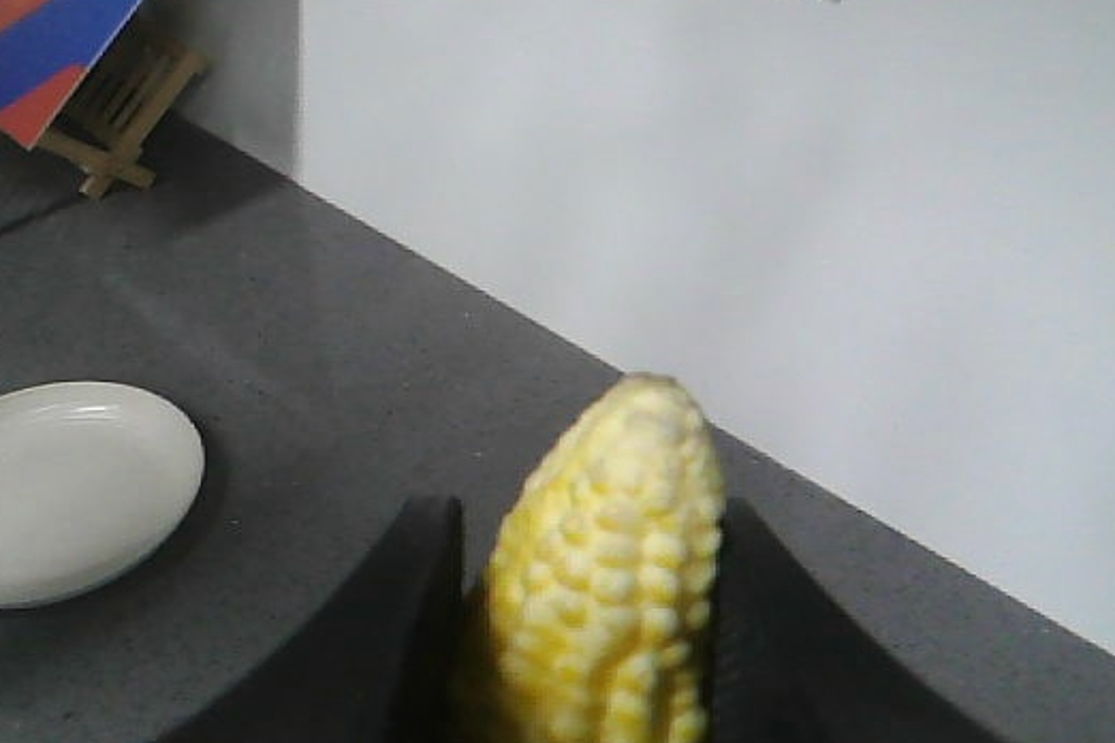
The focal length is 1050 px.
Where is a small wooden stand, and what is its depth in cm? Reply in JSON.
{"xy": [139, 77], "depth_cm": 105.2}
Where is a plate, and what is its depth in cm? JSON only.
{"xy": [50, 485], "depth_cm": 69.4}
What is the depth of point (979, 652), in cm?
65.4
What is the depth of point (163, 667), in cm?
59.8
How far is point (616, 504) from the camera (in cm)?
9.7
